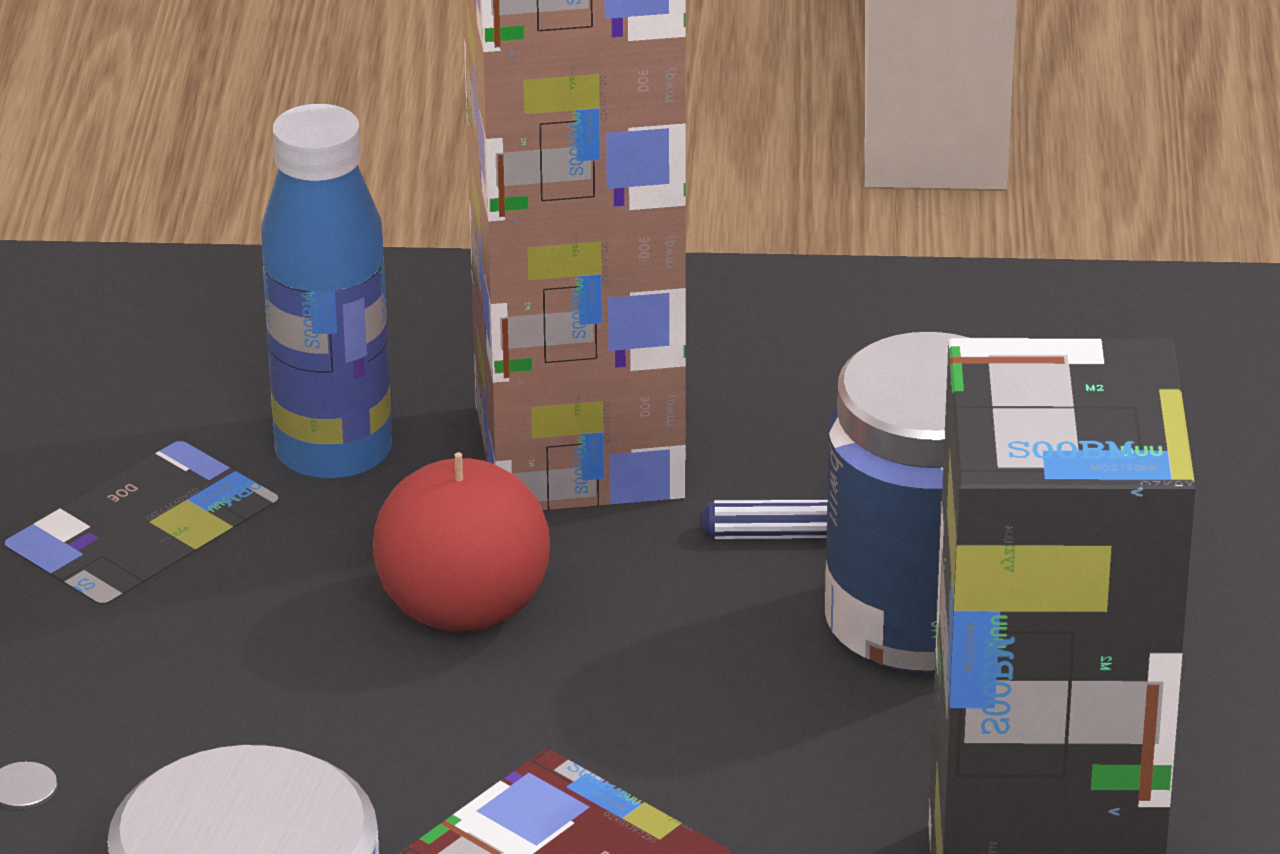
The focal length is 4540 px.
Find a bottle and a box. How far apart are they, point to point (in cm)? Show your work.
Bottle: pixel (325, 299), depth ~ 160.0 cm
Box: pixel (1060, 597), depth ~ 133.3 cm
Difference in the image plane ~ 25.3 cm
Depth difference = 160.0 - 133.3 = 26.7 cm
Total distance = sqrt(difference in the image plane**2 + depth difference**2) = sqrt(25.3**2 + 26.7**2) = 36.8 cm
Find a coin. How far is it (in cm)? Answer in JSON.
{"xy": [26, 785], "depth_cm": 150.1}
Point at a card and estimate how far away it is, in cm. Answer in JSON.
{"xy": [141, 522], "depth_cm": 162.2}
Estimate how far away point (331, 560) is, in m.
1.604
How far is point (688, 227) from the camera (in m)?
3.377
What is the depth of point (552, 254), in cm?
156.5
